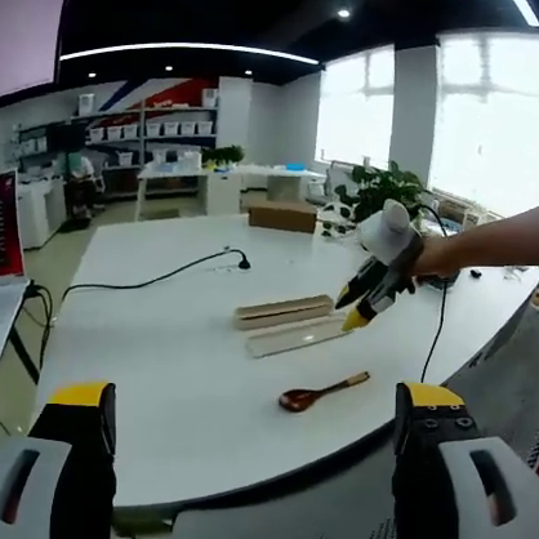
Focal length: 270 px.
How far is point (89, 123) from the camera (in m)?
4.746
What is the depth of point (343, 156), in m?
4.048
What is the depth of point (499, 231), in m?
0.265
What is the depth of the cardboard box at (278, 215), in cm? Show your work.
Real size ≈ 29.7 cm
Opposite edges: (248, 212), (315, 219)
Apparent size = √((315 - 248)² + (219 - 212)²) = 67 px
Depth = focal length · real size / apparent size = 270 · 29.7 / 67 = 119.7 cm
